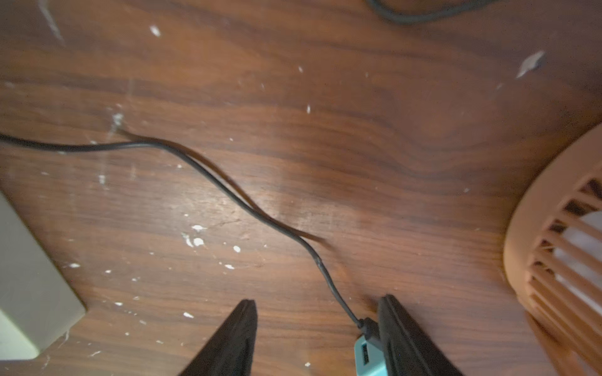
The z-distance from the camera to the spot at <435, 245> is 12.4 centimeters.
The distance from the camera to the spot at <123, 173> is 11.9 centimeters.
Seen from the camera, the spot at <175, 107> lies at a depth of 10.4 centimeters.
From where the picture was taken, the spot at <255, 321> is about 9.5 centimeters away.
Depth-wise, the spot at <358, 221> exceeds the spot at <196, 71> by 2.5 centimeters.
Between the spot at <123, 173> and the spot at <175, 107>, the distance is 5.2 centimeters.
